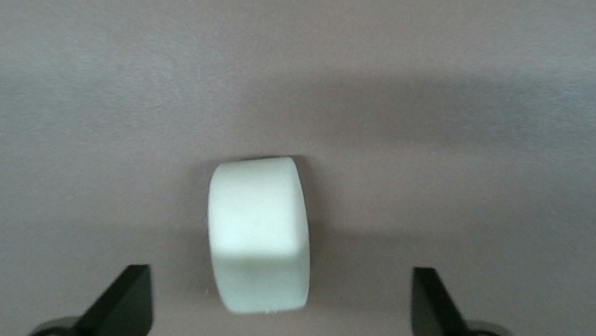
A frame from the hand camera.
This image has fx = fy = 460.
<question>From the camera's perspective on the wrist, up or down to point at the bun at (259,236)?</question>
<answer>In the picture, up.</answer>
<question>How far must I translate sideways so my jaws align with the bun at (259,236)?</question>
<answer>About 0.3 in to the left.</answer>
